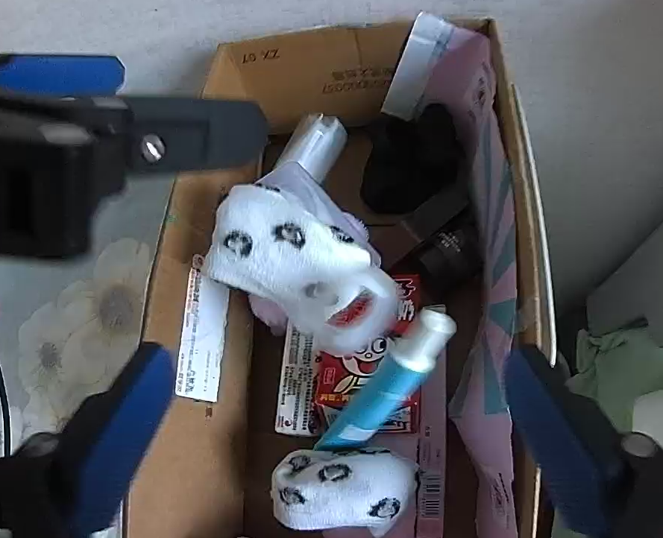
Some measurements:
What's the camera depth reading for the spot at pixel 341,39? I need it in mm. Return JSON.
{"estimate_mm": 254}

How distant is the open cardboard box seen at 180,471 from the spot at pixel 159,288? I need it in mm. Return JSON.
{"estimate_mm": 91}

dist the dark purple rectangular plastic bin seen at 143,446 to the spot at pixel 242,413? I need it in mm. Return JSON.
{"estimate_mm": null}

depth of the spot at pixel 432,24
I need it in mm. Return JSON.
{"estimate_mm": 233}

